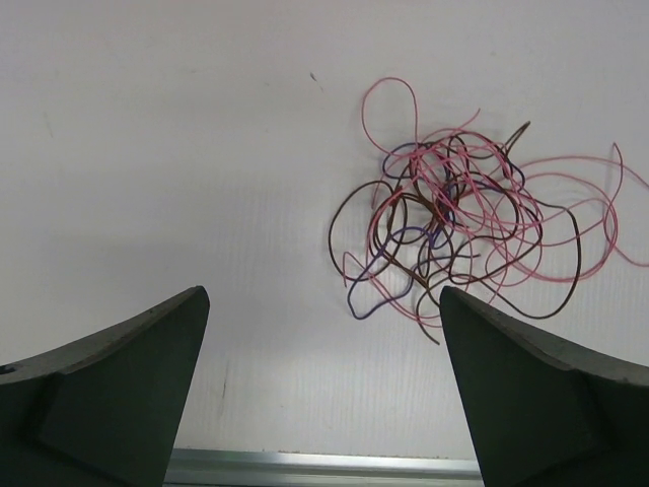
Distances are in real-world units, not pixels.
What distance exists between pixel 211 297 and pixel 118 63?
17.6cm

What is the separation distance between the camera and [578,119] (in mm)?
291

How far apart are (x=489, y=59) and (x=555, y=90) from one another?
5.6 centimetres

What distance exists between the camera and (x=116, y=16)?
0.897 ft

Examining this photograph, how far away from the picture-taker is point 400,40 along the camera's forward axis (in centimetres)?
28.2

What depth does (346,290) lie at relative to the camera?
0.287 m

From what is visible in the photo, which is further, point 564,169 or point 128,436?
point 564,169

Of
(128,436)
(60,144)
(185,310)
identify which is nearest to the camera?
(128,436)

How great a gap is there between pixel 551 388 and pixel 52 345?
309 millimetres

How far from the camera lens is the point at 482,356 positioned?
10.8cm

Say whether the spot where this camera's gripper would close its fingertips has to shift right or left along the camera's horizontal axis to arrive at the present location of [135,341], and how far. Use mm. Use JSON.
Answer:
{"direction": "left", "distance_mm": 41}

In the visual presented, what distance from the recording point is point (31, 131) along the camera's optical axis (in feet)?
0.896

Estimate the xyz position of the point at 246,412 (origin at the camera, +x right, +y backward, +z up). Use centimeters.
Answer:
(-4.9, -28.7, -11.5)

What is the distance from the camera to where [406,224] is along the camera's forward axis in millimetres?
287

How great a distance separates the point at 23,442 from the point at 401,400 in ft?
0.877

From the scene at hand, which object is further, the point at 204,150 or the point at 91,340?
the point at 204,150

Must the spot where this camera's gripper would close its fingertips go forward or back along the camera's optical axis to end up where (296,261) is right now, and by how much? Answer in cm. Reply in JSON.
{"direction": "forward", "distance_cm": 13.5}

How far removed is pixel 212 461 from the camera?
0.941 feet

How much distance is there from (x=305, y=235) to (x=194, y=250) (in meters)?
0.079

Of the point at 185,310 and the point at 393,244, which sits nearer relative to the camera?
the point at 185,310

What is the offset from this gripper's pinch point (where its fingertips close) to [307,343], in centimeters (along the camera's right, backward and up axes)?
(-0.3, -13.8, -4.8)

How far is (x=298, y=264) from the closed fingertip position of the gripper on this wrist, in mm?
136

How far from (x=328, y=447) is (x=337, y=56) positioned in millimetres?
285

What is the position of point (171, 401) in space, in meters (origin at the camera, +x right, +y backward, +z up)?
(-0.042, -0.117, -0.044)

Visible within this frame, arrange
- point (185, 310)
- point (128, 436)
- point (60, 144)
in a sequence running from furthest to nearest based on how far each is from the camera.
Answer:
1. point (60, 144)
2. point (185, 310)
3. point (128, 436)

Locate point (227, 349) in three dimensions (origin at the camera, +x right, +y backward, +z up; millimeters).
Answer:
(-62, -285, -69)

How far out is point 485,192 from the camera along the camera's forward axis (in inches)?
11.40
